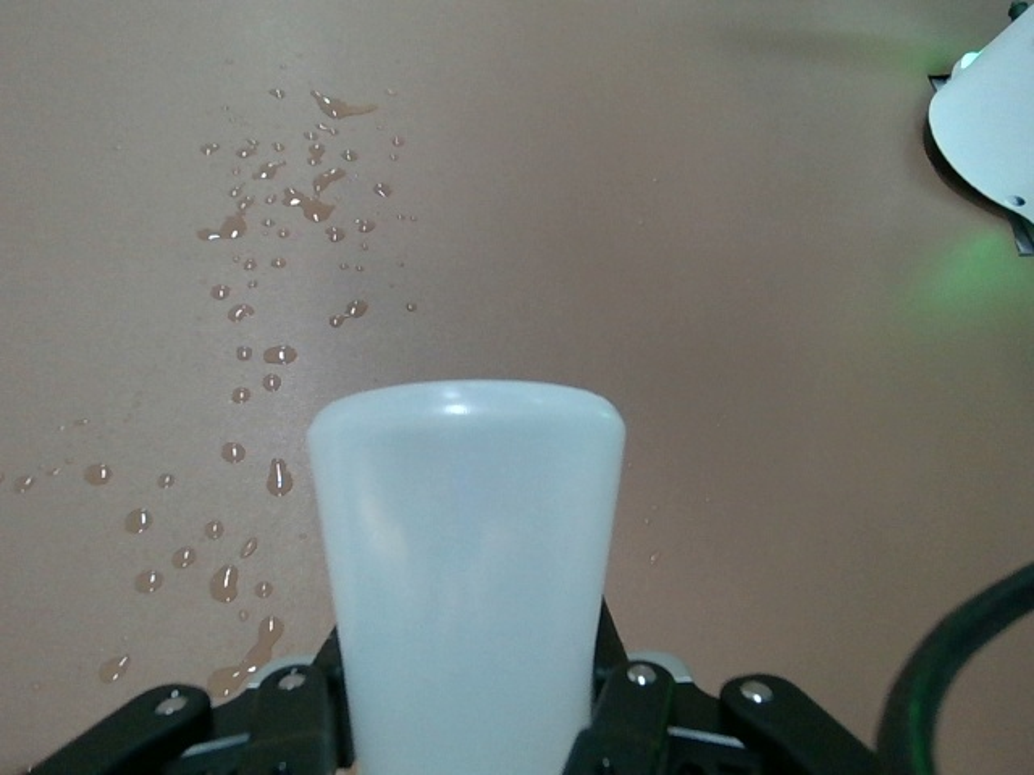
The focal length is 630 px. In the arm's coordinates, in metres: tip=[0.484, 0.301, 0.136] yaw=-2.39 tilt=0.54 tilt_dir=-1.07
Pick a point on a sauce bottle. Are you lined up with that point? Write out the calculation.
Sauce bottle: pixel (466, 548)
Going straight down, the gripper lands at: (479, 617)
Error right in the picture ≈ -0.008 m
Error up in the picture ≈ 0.009 m
Picture right, in the arm's axes = (cos(yaw), sin(yaw)) = (cos(-2.39), sin(-2.39)) = (-0.731, -0.683)
Picture up, in the arm's axes = (-sin(yaw), cos(yaw)) = (0.683, -0.731)
Move = error right × picture right + error up × picture up = -0.008 × (-0.731, -0.683) + 0.009 × (0.683, -0.731) = (0.012, -0.001) m
Target = tip + move = (0.484, 0.301) + (0.012, -0.001) = (0.496, 0.300) m
Length of the move = √(0.012² + (-0.001)²) = 0.012 m
Lined up (within 0.02 m)? 0.012 < 0.02, so yes
